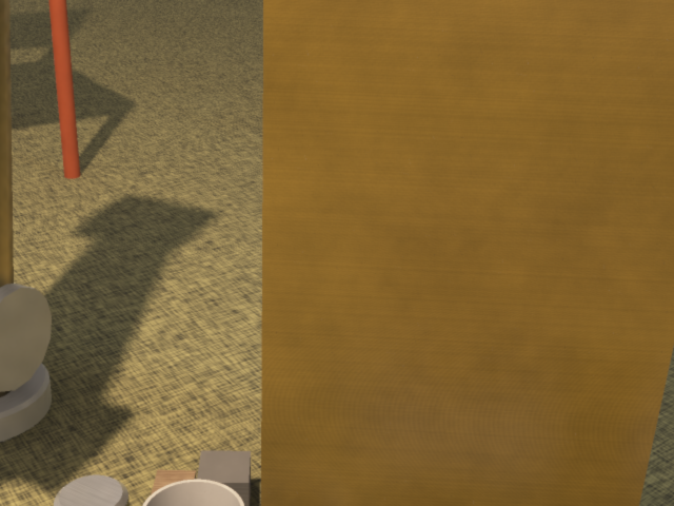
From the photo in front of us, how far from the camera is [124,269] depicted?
132.0cm

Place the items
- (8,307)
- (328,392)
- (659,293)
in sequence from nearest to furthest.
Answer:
1. (659,293)
2. (328,392)
3. (8,307)

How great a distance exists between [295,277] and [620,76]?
0.234 m

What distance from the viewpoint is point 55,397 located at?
3.348ft

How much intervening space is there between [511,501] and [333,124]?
12.13 inches

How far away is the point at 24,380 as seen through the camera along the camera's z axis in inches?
37.65

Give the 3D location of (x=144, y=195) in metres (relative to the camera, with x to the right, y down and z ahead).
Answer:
(-0.328, -0.098, 1.584)

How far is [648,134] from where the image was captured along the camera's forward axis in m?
0.561

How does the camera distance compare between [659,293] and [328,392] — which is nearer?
[659,293]

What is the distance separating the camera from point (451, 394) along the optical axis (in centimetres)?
64.1

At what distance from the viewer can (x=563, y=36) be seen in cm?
53.8

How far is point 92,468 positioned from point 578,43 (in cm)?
62.7

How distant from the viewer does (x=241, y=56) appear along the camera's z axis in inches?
100.88

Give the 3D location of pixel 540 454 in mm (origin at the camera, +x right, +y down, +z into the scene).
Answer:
(143, 142, 659)

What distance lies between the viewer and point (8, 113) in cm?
89.1

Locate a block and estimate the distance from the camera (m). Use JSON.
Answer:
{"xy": [228, 470], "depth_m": 0.844}

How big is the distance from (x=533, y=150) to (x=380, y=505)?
11.25 inches
